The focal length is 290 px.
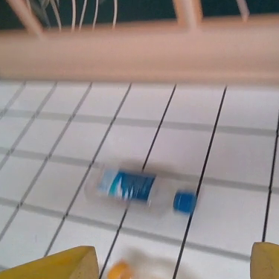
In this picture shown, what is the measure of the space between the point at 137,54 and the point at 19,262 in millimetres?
430

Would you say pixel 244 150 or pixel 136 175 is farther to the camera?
pixel 244 150

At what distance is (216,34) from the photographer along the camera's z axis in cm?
50.5

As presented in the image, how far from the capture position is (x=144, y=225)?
0.420 m

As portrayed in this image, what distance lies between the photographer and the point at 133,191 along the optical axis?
39.7cm

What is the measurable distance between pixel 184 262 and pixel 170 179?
12.9 centimetres

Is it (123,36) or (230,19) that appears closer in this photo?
(230,19)

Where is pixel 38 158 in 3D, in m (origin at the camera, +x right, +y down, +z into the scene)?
(-0.192, 0.036, 0.580)

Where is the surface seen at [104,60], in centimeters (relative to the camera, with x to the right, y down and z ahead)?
(-7.5, -17.1, 65.8)

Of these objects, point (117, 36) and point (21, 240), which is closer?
point (21, 240)

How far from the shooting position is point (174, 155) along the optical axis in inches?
18.87

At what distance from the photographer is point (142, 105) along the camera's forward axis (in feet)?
1.899

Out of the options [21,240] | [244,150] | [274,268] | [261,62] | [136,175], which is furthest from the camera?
[261,62]

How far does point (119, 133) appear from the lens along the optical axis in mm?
551

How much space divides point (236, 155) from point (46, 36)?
1.588 feet

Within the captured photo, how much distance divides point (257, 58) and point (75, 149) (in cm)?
37.0

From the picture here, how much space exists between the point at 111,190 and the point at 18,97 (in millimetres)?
439

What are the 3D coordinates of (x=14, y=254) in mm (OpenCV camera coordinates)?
(-192, 177, 463)

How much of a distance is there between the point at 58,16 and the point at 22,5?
3.03 inches

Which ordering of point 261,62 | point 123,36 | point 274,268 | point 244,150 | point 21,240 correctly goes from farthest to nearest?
point 123,36 > point 261,62 > point 21,240 > point 244,150 > point 274,268

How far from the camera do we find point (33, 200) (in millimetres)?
518

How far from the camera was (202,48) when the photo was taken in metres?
0.536

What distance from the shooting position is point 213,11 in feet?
1.559
